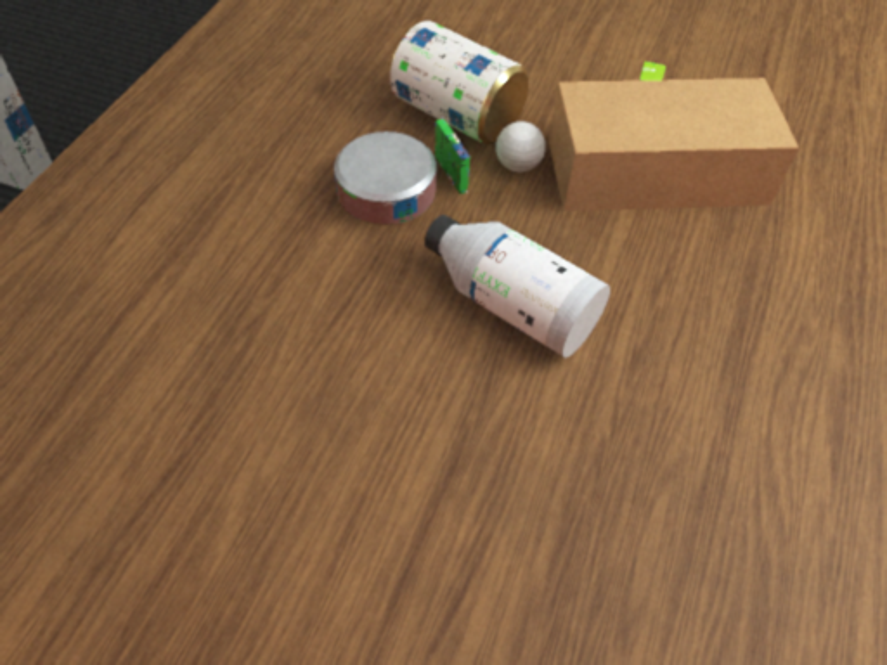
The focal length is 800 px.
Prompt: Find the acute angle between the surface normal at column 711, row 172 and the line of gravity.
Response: ~90°

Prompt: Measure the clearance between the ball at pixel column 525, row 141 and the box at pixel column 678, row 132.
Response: ~1.1 centimetres

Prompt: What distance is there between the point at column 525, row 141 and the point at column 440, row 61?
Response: ~10.4 centimetres

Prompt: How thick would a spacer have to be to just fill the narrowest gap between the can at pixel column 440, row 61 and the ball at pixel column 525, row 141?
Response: ~1.0 centimetres

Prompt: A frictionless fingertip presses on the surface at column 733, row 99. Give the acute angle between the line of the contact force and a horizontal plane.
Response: ~90°

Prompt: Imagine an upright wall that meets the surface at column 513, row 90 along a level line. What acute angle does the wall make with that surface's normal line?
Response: ~90°

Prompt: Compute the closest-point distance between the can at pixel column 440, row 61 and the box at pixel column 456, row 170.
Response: ~1.5 centimetres

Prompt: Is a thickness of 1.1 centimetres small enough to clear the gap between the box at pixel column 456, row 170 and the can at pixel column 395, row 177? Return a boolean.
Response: true

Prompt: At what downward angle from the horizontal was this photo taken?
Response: ~53°

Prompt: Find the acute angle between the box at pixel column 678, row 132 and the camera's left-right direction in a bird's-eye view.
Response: ~4°

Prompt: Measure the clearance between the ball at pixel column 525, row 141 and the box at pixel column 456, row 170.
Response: ~3.6 centimetres

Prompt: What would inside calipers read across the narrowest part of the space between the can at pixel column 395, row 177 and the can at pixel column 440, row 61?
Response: ~4.3 centimetres

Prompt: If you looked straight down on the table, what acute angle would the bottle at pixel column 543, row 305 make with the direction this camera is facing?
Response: ~53°

